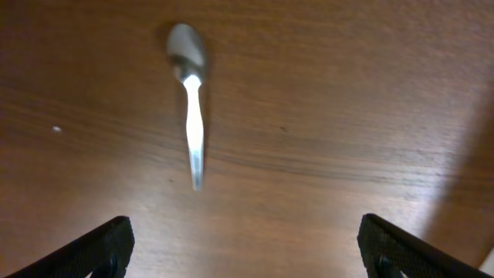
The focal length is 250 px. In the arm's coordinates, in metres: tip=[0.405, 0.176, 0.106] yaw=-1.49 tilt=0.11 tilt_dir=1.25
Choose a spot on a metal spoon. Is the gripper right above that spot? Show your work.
Metal spoon: pixel (186, 51)
Going straight down, the gripper lands at: (261, 124)
Gap right in the picture: about -0.055 m
Gap up in the picture: about 0.055 m
Picture right, in the arm's axes = (cos(yaw), sin(yaw)) = (cos(-1.49), sin(-1.49)) = (0.081, -0.997)
Picture up, in the arm's axes = (-sin(yaw), cos(yaw)) = (0.997, 0.081)
Move = gap right * picture right + gap up * picture up = -0.055 * (0.081, -0.997) + 0.055 * (0.997, 0.081) = (0.050, 0.059) m
New position = tip + move = (0.405, 0.176) + (0.050, 0.059) = (0.455, 0.235) m
Length of the move = sqrt(0.050^2 + 0.059^2) = 0.077 m
Lined up (within 0.02 m)? 0.077 >= 0.02, so no
